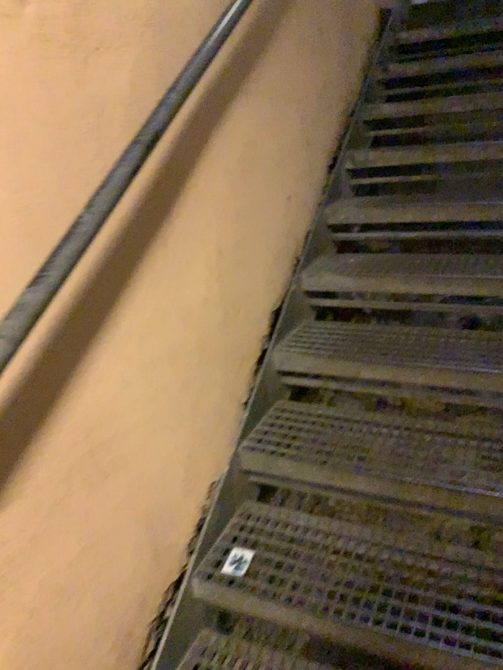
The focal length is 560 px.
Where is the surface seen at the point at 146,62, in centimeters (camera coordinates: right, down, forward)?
(-22, -56, 119)

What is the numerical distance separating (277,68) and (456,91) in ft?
3.59

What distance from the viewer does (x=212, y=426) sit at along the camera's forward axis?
1.51 metres

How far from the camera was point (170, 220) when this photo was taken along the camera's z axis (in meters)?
1.27

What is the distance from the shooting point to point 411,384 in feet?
5.03

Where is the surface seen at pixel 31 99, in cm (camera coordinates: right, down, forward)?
(-35, -37, 90)

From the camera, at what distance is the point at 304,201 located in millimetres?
2070

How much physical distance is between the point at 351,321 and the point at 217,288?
0.57 meters

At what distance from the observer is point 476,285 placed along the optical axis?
1682 millimetres

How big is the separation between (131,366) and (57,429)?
0.22 metres

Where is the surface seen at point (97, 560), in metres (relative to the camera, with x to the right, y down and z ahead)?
(-0.30, 0.45, 1.09)

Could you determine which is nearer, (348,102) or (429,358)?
(429,358)

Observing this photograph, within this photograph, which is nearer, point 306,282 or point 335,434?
point 335,434

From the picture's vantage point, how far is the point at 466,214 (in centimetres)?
191

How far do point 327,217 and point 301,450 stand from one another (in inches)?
37.2

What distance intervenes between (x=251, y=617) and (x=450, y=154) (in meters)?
1.70

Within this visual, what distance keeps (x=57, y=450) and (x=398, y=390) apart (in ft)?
3.18

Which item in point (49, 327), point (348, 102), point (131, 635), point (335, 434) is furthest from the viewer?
point (348, 102)

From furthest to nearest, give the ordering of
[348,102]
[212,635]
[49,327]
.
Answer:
[348,102] → [212,635] → [49,327]

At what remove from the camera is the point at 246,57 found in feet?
5.26

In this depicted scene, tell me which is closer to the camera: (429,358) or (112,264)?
(112,264)

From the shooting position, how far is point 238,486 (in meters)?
1.48

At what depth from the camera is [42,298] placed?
2.74ft
